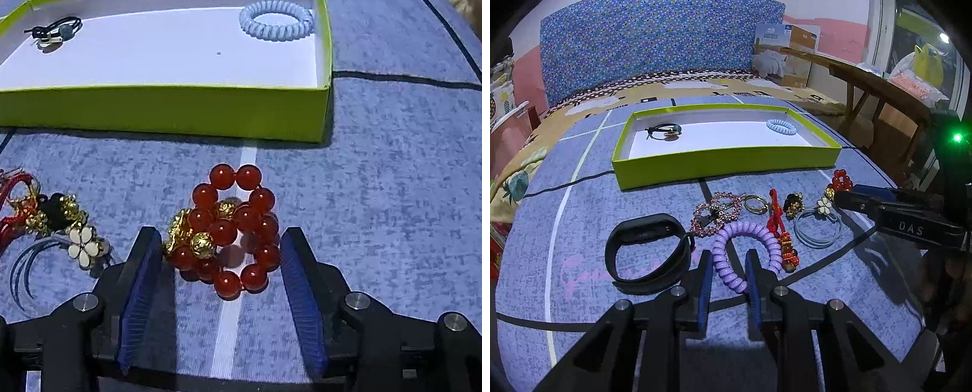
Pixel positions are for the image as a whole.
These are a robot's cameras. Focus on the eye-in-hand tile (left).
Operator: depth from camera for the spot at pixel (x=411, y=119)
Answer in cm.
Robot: around 16 centimeters
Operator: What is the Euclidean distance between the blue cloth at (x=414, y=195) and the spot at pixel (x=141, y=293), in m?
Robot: around 0.12 meters
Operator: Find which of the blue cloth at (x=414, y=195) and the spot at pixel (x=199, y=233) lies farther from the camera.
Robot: the blue cloth at (x=414, y=195)
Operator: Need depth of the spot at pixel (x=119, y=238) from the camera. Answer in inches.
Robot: around 5 inches
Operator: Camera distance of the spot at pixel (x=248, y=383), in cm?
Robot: around 10 centimeters
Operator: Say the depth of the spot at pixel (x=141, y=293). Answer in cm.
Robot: around 9 centimeters
